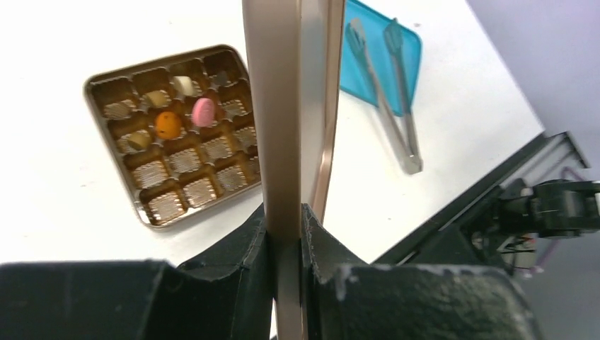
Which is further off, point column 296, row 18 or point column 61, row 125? point column 61, row 125
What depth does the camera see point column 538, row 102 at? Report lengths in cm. 68.4
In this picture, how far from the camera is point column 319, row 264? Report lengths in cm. 7.4
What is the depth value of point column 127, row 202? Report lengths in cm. 36.0
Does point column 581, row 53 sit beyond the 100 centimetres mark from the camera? nope
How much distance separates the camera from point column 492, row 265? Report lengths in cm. 51.5
